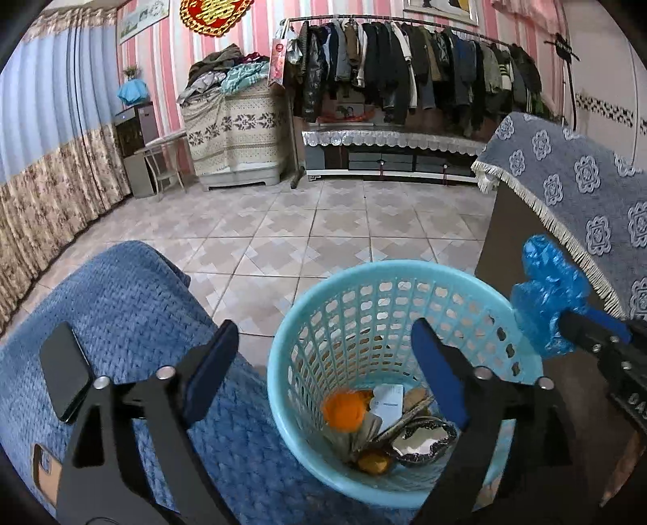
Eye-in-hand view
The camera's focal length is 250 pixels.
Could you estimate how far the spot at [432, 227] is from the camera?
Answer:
1276 mm
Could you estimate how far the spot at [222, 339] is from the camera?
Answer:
89 mm
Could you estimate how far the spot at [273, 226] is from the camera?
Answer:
1365 mm
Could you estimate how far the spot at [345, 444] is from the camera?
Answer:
269 mm
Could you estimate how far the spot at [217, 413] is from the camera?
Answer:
150 mm
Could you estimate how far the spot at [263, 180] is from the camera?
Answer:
1870 mm
